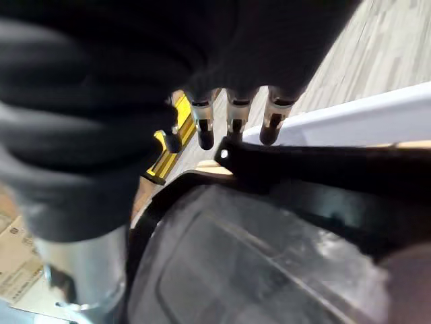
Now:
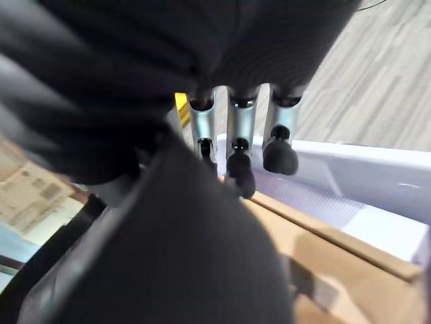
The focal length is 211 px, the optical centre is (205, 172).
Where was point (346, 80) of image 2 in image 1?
[343, 73]
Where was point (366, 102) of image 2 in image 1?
[373, 88]
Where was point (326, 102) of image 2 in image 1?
[329, 97]
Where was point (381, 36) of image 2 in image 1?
[365, 28]
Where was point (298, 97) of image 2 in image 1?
on the gripper
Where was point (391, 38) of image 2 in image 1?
[376, 26]
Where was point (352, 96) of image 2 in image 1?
[355, 86]
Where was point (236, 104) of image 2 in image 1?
on the gripper
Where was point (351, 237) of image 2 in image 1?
out of view
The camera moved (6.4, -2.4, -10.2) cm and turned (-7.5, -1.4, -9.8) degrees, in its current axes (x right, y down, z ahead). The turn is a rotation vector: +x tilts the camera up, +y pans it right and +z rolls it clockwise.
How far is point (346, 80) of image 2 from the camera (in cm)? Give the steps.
In image 1: (343, 73)
Lens distortion: small
Without the rotation = (343, 73) rotated by (7.5, 1.4, 9.8) degrees = (379, 63)
Parallax in x = 379 - 346 = 33 px
Pixels from centre = 379 - 205 = 174 px
Depth = (focal length × move right - pixels from centre × move ahead) / parallax = (211 × 6.4 - 174 × (-10.2)) / 33 = (1350.4 - (-1774.8)) / 33 = 3125.2 / 33 = 94.7 cm
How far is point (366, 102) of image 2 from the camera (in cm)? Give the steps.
In image 1: (373, 88)
Lens distortion: small
Without the rotation = (373, 88) rotated by (7.5, 1.4, 9.8) degrees = (407, 86)
Parallax in x = 407 - 366 = 41 px
Pixels from centre = 407 - 205 = 202 px
Depth = (focal length × move right - pixels from centre × move ahead) / parallax = (211 × 6.4 - 202 × (-10.2)) / 41 = (1350.4 - (-2060.4)) / 41 = 3410.8 / 41 = 83.2 cm
